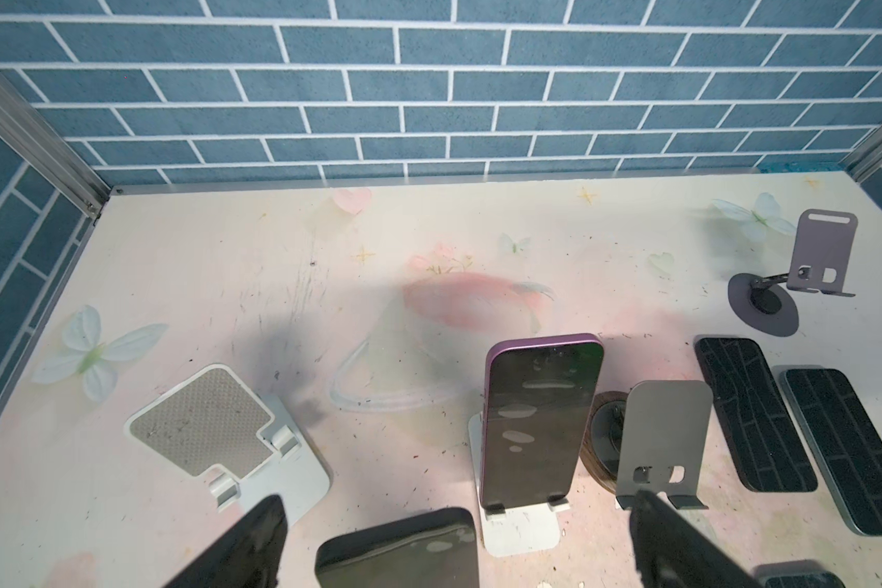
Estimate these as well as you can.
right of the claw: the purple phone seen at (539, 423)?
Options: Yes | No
Yes
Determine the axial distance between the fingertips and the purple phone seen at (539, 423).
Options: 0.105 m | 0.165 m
0.105 m
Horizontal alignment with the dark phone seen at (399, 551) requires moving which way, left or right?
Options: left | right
left
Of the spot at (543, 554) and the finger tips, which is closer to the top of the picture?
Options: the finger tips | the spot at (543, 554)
the finger tips
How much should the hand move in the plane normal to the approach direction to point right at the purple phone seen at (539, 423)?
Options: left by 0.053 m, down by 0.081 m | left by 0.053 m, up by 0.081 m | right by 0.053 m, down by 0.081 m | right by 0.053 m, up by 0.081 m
right by 0.053 m, down by 0.081 m
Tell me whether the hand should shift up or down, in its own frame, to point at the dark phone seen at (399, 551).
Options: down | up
down
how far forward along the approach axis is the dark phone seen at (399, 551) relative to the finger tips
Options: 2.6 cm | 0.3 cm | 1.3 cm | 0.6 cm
2.6 cm
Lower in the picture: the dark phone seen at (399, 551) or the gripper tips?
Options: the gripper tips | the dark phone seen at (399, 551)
the dark phone seen at (399, 551)
